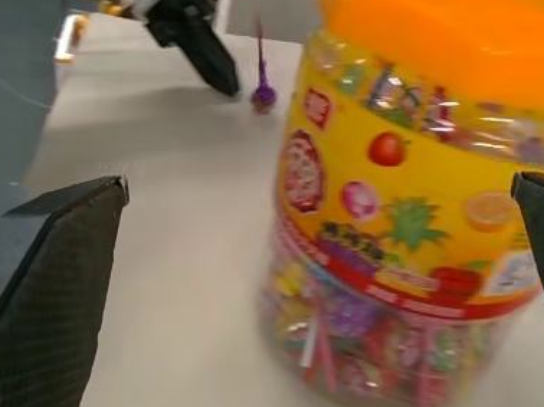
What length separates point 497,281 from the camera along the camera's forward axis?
0.223 metres

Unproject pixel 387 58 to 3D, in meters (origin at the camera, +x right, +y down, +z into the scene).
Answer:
(0.041, -0.051, 0.194)

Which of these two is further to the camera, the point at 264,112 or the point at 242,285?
the point at 264,112

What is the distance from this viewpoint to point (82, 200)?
0.086 metres

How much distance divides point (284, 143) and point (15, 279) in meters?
0.196

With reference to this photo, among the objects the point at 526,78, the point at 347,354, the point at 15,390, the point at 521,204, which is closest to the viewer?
the point at 15,390

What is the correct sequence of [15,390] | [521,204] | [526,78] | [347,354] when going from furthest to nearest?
[347,354] → [526,78] → [521,204] → [15,390]

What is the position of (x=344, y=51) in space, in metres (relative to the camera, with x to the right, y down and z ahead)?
(0.027, -0.056, 0.204)

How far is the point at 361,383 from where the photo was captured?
273mm

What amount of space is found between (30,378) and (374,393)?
0.766 ft

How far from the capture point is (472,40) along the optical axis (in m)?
0.177

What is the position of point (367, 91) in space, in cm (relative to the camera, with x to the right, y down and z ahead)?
(3.4, -4.0, 19.9)

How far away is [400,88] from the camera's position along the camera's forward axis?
0.193 meters

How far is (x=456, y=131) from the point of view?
0.617ft

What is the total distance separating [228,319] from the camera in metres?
0.325

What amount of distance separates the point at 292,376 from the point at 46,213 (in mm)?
244

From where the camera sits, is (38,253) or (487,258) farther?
(487,258)

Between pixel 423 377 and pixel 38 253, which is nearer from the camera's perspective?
pixel 38 253

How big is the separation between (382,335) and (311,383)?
5.4cm

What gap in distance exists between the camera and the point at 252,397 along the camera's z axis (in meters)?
0.290

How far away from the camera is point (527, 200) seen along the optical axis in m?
0.099

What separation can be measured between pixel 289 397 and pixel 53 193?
23.1 centimetres

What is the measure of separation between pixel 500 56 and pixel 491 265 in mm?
82
